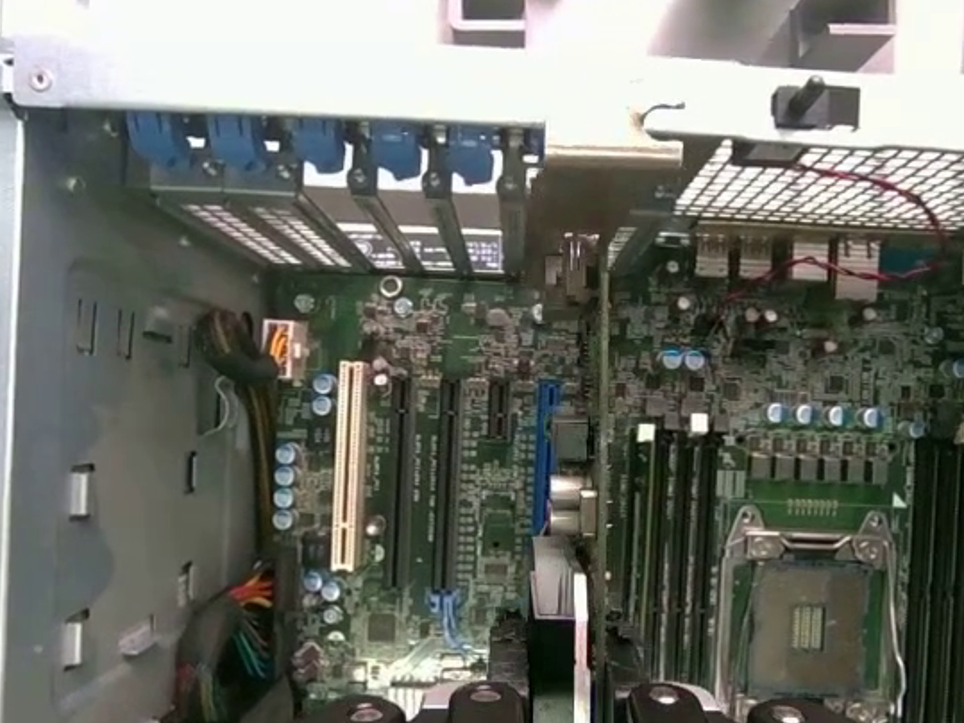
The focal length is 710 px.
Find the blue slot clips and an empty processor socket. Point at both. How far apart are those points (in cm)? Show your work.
Blue slot clips: at (380, 154), depth ≈ 18.0 cm
Empty processor socket: at (812, 611), depth ≈ 30.1 cm
Offset in the image plane ≈ 21.9 cm
Depth offset = 30.1 - 18.0 = 12.1 cm
Distance = √(offset in the image plane² + depth offset²) = √(21.9² + 12.1²) = 25.0 cm
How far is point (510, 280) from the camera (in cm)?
30.0
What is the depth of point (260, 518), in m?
0.299
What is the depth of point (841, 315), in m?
0.303
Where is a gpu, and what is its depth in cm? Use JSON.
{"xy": [555, 611], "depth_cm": 13.7}
